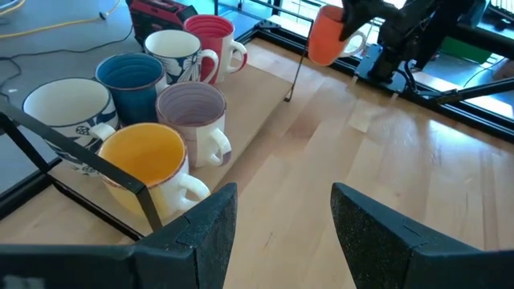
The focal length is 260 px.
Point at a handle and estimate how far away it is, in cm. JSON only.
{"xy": [191, 184], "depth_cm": 27.6}
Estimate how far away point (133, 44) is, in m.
2.160
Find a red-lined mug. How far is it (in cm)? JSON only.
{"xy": [210, 27], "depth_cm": 46.7}
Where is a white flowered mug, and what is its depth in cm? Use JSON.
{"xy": [172, 45], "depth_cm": 40.8}
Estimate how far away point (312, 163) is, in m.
0.482
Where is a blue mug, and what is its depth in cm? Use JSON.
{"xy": [131, 73], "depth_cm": 37.0}
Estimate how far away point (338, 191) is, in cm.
10.0
